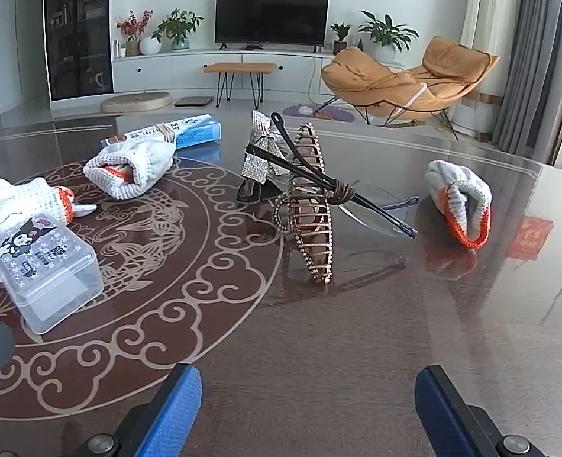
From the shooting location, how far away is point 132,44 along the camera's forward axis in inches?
112.20

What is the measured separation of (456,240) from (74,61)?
3975mm

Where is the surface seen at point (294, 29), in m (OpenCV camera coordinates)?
(0.078, -1.640, 2.656)

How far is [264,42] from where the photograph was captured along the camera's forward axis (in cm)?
272.7

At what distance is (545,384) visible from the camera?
6.79 inches

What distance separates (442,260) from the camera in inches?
10.98

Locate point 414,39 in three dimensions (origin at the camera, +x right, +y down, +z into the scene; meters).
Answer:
(1.078, -1.634, 2.631)

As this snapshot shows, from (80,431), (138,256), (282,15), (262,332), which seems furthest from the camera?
(282,15)

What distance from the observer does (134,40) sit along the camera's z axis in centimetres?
283.3

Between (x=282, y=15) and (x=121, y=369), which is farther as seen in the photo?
(x=282, y=15)

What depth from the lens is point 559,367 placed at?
0.184 meters

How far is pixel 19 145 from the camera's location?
524 mm

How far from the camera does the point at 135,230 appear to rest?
1.005 feet

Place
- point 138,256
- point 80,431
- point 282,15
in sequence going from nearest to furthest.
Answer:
point 80,431
point 138,256
point 282,15

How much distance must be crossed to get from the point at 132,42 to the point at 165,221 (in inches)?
130.44

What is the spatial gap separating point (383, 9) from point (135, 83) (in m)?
2.132

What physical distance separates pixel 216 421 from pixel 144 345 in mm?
70

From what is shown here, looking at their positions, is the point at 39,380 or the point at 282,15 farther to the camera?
the point at 282,15

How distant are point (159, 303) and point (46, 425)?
11.2cm

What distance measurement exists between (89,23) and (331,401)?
12.962 feet

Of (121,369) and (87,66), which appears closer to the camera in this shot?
(121,369)

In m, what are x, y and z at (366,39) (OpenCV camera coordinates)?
(0.670, -1.597, 2.687)

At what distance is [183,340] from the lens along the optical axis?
0.207 meters
